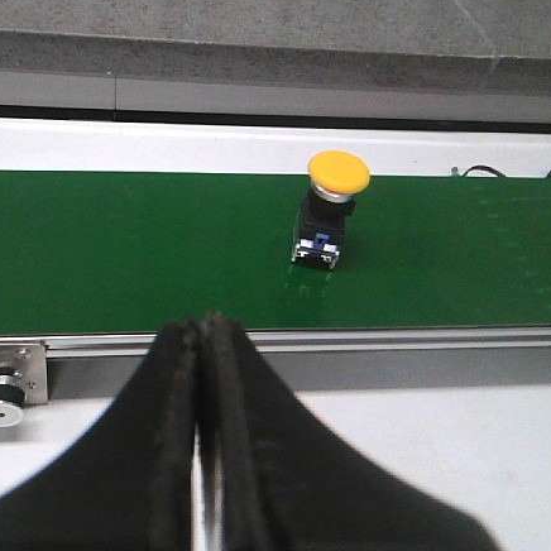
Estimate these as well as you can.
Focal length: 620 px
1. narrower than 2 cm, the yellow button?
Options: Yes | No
No
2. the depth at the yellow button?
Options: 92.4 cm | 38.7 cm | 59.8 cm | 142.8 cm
38.7 cm
